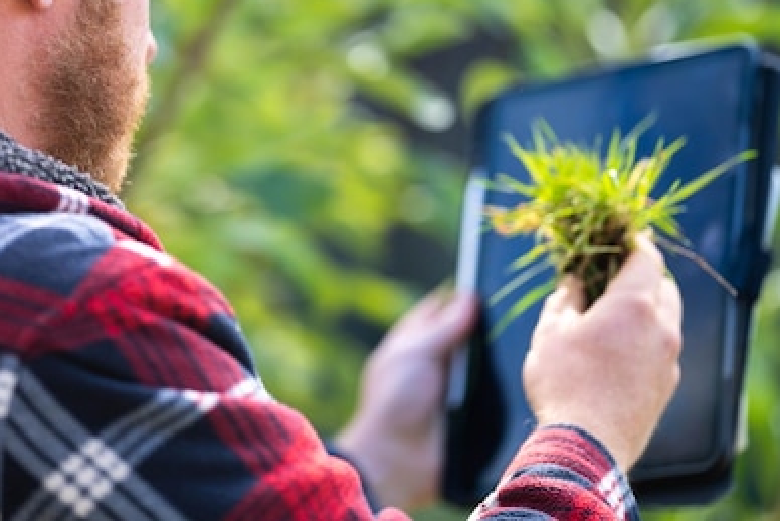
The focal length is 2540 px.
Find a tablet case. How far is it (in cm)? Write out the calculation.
Pixel: (708, 222)
Opposite edges: (471, 503), (708, 49)
Apparent size = √((708 − 471)² + (503 − 49)²) = 512 px
Actual size ≈ 30.3 cm
Depth = focal length × actual size / apparent size = 2540 × 30.3 / 512 = 150.3 cm
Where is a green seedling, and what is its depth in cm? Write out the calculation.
Pixel: (592, 210)
Opposite edges: (499, 234), (750, 153)
Apparent size = √((750 − 499)² + (234 − 153)²) = 264 px
Actual size ≈ 14.8 cm
Depth = focal length × actual size / apparent size = 2540 × 14.8 / 264 = 142.4 cm
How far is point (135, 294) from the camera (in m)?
1.156
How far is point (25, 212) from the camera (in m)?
1.188
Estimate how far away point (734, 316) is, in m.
1.439
